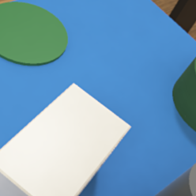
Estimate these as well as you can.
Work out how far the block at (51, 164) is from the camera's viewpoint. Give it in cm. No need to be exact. 20 centimetres.
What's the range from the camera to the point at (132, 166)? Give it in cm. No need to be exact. 32 centimetres.
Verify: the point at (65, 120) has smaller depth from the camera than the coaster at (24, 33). Yes.
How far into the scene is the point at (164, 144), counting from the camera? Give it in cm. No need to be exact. 35 centimetres.
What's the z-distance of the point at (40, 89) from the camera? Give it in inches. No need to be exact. 13 inches.
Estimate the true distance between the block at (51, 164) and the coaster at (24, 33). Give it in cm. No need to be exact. 21 centimetres.
